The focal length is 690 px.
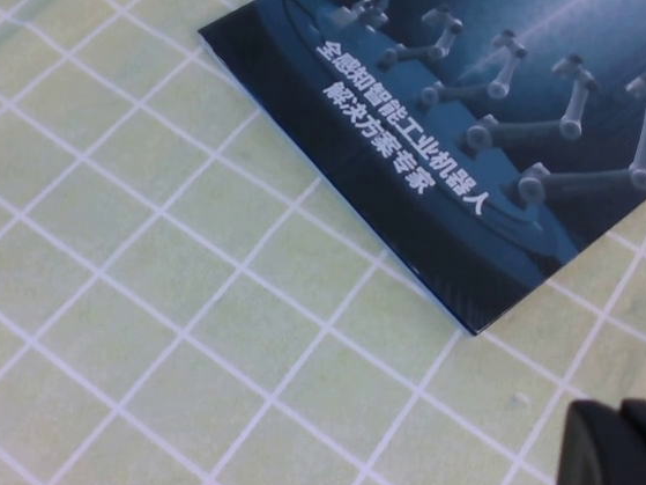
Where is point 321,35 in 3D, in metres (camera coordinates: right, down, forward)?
(-0.001, -0.110, 0.377)

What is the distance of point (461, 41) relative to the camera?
1.242ft

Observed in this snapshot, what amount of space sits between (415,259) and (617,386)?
0.338 ft

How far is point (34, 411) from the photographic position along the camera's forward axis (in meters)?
0.286

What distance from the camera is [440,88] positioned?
1.195 ft

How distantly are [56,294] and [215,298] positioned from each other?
0.227 ft

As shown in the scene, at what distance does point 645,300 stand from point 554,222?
2.12 inches

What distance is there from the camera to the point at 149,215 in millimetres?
327

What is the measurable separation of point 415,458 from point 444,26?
0.757ft

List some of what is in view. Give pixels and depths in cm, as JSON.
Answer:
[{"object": "book", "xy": [511, 123], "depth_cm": 35.7}]

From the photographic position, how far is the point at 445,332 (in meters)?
0.307

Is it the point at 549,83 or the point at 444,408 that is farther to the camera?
the point at 549,83

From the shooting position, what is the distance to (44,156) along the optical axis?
1.111 ft

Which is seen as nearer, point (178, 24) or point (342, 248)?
point (342, 248)

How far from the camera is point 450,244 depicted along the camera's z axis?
325mm

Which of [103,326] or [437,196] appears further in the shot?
[437,196]

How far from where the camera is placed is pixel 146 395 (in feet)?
0.952

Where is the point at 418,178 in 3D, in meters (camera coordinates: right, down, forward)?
(0.047, -0.031, 0.340)
